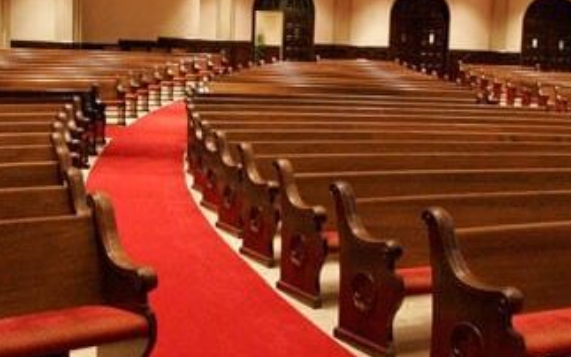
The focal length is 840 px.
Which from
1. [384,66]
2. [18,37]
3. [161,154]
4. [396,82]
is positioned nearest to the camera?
[161,154]

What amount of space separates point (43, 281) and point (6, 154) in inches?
73.8

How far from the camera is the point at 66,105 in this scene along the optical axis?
6.84 metres

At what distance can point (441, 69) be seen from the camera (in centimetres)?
2389

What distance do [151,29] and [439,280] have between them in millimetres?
20165

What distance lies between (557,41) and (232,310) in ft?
73.6

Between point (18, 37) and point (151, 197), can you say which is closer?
point (151, 197)

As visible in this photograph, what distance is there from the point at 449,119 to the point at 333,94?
2.41 m

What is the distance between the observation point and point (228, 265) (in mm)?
4530

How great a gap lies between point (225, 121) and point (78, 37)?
16.5m

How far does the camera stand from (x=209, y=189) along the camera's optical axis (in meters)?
6.08

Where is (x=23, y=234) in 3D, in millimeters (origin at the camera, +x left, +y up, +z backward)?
(902, -192, -2867)

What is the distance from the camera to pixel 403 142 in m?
5.53

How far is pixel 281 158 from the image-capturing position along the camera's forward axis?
4714 mm

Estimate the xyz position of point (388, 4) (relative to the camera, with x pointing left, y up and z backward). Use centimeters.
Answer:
(-286, 486, -2325)

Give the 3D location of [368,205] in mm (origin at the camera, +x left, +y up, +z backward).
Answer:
(-366, -120, -3707)

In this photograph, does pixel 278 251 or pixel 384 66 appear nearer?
pixel 278 251

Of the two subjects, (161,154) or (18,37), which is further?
(18,37)

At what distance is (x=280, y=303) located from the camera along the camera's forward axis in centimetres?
396

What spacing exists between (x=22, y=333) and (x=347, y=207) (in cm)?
145

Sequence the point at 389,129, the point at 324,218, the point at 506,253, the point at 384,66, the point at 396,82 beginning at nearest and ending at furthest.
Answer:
1. the point at 506,253
2. the point at 324,218
3. the point at 389,129
4. the point at 396,82
5. the point at 384,66

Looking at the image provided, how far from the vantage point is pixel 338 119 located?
22.0 ft

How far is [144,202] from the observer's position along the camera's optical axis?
6.07 m
